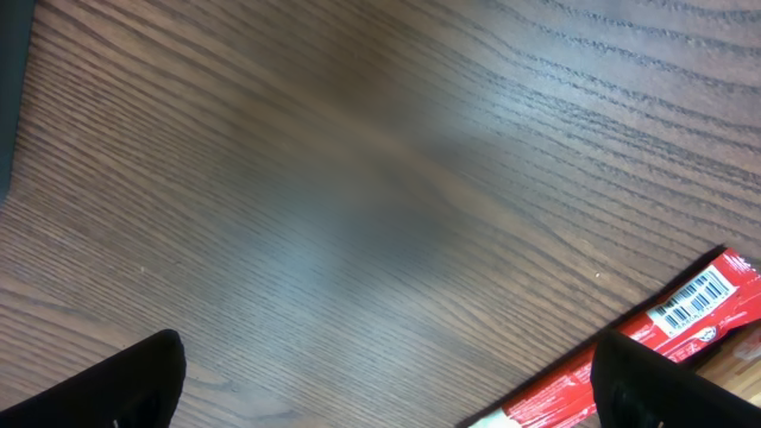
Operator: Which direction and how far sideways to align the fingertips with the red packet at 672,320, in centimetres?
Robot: right: 12.8 cm
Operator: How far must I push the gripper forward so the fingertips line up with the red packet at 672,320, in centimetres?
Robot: around 6.0 cm
